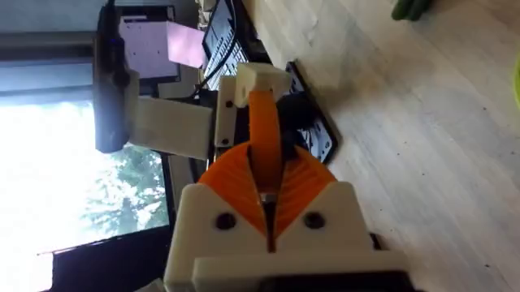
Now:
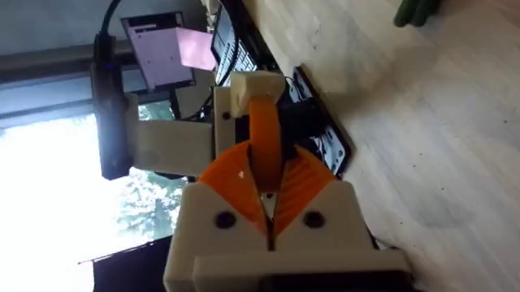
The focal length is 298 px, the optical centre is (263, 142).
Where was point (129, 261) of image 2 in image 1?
[94, 255]
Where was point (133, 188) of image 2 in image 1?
[101, 185]
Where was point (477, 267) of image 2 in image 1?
[450, 248]
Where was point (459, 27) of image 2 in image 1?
[450, 23]
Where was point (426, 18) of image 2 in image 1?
[420, 14]
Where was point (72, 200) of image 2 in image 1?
[36, 190]
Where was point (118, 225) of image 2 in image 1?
[80, 221]
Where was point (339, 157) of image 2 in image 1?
[325, 149]
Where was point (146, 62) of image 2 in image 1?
[132, 54]
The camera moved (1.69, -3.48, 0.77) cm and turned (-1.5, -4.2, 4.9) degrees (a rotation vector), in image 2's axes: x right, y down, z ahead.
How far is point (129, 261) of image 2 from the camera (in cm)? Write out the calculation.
In image 1: (94, 255)
Lens distortion: small
With the camera's turn undone = (94, 255) rotated by (1.5, 4.2, -4.9) degrees = (133, 255)
Shift in y = 255 − 261 = -6 px, too small to triangulate
Depth by eye ≈ 177.4 cm
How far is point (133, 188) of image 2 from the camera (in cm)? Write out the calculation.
In image 1: (101, 185)
Lens distortion: small
With the camera's turn undone = (101, 185) rotated by (1.5, 4.2, -4.9) degrees = (133, 188)
Shift in x = 133 − 133 = 0 px, too small to triangulate
Depth by eye ≈ 324.5 cm
